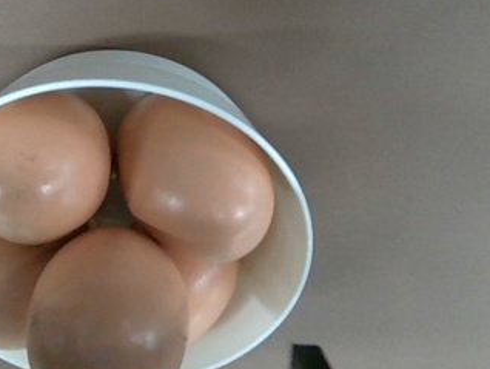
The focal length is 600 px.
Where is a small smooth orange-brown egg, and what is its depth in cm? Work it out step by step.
Position in the image: (36, 156)
Edges: (15, 103), (59, 236)
Size in the image = √((59 − 15)² + (236 − 103)²) = 140 px
Physical size ≈ 3.8 cm
Depth = focal length × physical size ÷ size in the image = 600 × 3.8 ÷ 140 = 16.3 cm
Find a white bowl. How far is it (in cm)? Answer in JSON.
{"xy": [111, 79], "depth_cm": 14.8}
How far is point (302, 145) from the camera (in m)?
0.208
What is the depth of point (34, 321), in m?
0.152
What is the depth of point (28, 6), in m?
0.182
